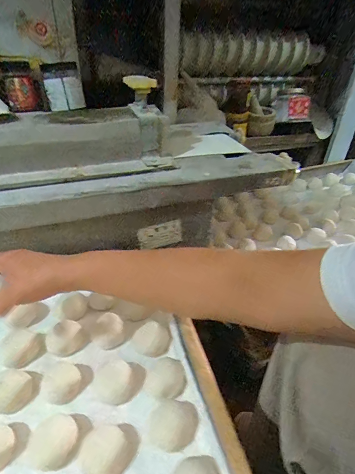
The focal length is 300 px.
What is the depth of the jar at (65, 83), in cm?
75.6
